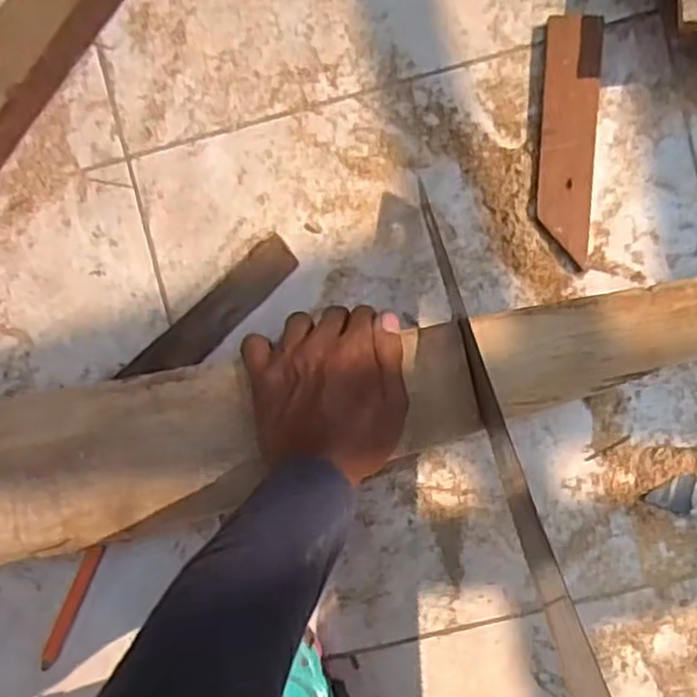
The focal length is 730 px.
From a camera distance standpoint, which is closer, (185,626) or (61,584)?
(185,626)

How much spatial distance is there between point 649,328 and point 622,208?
10.8 centimetres

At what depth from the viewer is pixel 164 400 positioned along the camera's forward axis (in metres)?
0.52

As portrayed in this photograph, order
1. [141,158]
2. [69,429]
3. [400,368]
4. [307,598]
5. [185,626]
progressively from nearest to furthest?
[185,626]
[307,598]
[400,368]
[69,429]
[141,158]

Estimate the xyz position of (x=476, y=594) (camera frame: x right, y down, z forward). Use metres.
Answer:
(0.096, 0.185, 0.524)

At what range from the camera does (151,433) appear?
511mm

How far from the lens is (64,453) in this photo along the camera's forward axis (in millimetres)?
525

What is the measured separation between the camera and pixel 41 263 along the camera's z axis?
60.6 cm

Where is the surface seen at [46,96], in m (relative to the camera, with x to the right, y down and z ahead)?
(-0.213, -0.175, 0.597)

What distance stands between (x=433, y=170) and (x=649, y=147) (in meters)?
0.16

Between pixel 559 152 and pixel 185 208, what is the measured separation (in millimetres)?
277

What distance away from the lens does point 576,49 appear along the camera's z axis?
53.8cm

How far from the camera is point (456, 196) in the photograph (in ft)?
1.82

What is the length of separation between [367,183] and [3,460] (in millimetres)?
321

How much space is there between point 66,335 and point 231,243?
14.4cm

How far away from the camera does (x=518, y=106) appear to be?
0.55 meters

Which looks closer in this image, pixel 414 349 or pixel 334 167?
pixel 414 349

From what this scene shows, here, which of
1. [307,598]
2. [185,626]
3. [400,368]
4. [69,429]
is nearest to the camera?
[185,626]

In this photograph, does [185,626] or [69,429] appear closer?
[185,626]

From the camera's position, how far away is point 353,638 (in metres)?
0.54

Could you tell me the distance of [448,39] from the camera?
22.33 inches

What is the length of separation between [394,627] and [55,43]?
0.48 m

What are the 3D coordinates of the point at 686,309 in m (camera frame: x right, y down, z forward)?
(0.221, -0.024, 0.464)
